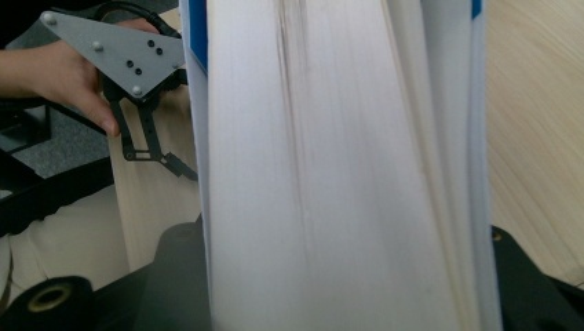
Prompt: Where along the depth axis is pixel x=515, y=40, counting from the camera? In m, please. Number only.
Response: 0.33

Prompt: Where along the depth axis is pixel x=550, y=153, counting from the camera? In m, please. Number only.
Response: 0.28

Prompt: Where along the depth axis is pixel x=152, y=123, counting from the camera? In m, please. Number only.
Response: 0.27

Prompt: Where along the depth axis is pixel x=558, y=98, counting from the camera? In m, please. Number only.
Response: 0.30

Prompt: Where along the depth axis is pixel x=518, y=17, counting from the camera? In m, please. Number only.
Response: 0.34

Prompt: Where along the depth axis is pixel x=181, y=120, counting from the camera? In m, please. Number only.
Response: 0.34

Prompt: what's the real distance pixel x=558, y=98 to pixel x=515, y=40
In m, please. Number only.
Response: 0.08

